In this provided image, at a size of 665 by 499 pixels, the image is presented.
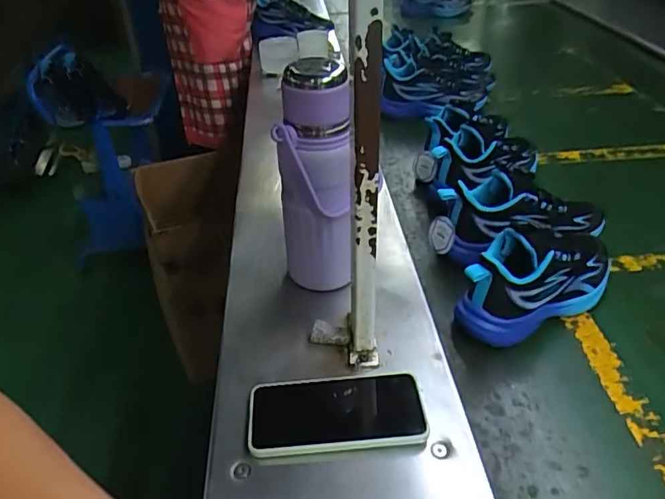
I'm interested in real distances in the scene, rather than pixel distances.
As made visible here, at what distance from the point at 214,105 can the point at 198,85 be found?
0.06m

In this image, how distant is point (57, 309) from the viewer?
188.3 cm

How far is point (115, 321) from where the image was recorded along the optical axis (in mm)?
1850

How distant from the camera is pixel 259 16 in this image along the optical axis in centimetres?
139.5

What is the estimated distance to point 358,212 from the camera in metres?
0.46

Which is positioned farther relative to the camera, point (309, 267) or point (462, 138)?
point (462, 138)

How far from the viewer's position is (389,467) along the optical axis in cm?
47.1

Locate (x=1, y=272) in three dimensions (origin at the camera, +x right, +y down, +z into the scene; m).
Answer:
(-1.247, 0.085, 1.988)

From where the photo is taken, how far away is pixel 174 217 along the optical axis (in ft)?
3.76

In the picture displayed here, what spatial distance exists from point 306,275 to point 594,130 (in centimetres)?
80.0

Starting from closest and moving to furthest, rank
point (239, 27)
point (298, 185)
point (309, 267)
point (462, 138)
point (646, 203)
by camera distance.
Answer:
point (298, 185) < point (309, 267) < point (462, 138) < point (646, 203) < point (239, 27)

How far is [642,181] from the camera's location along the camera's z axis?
942 millimetres

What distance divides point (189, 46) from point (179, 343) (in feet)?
2.44

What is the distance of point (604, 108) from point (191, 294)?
977mm

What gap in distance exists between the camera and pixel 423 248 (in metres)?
0.76

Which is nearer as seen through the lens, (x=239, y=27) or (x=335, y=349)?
(x=335, y=349)

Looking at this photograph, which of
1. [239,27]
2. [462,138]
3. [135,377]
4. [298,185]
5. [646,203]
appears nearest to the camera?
[298,185]

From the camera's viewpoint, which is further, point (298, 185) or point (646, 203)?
point (646, 203)

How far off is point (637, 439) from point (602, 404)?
0.140 feet

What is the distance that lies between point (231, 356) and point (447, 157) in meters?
0.43

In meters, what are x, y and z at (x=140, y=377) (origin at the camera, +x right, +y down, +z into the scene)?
(-0.688, 0.458, 1.899)

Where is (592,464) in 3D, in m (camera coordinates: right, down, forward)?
(0.232, 0.192, 0.487)

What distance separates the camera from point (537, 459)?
491 millimetres
